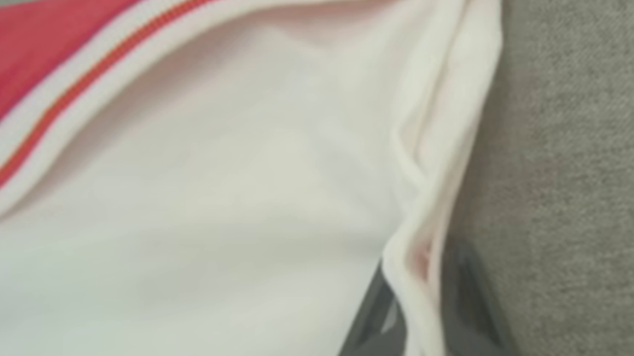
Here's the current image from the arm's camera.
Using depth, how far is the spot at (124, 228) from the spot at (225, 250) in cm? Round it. About 2 cm
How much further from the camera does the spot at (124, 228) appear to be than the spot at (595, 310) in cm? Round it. About 5 cm
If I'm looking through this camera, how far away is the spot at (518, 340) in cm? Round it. About 8 cm
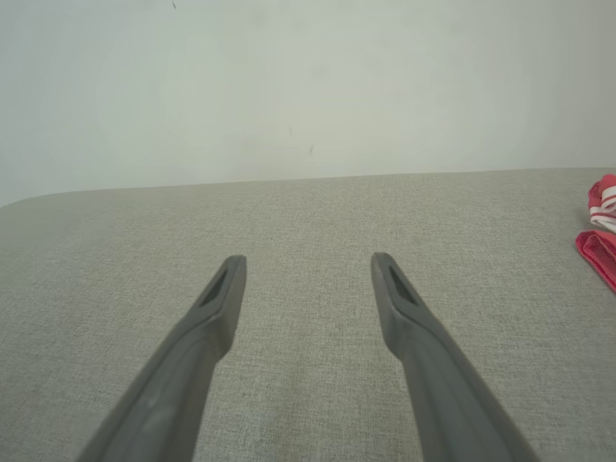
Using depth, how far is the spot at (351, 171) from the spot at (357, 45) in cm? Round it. About 19 cm
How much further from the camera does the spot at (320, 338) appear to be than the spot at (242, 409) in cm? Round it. About 3 cm
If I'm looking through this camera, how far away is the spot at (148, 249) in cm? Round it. About 32 cm
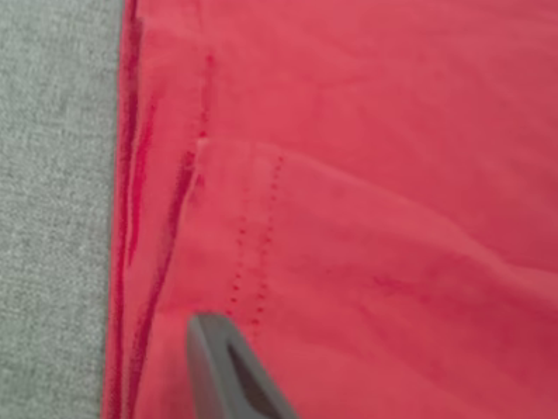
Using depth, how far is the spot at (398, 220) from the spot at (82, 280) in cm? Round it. About 6 cm
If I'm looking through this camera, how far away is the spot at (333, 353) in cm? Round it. About 13 cm
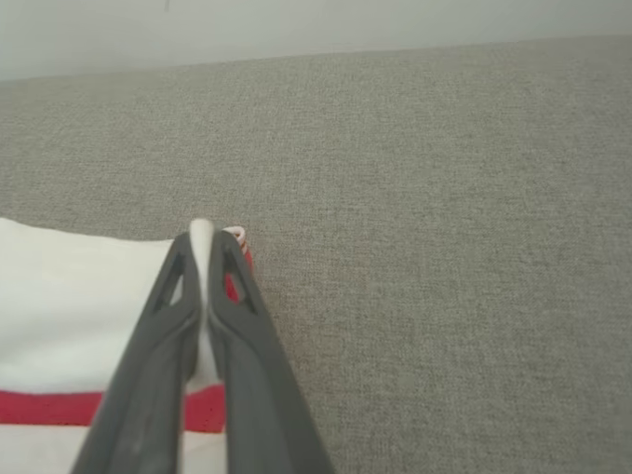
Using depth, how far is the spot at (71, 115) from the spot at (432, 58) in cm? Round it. About 25 cm
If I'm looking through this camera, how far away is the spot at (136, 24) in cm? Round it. About 45 cm
